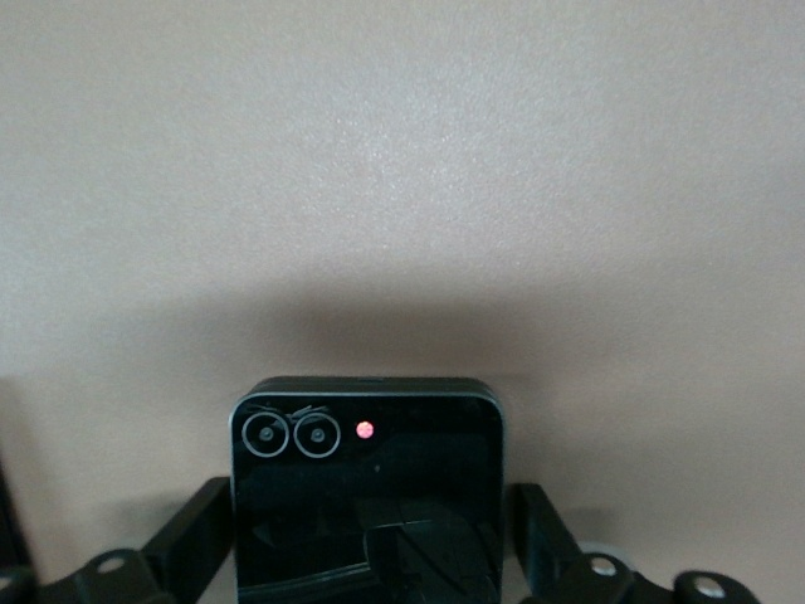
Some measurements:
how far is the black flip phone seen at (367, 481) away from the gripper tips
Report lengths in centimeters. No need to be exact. roughly 4 centimeters
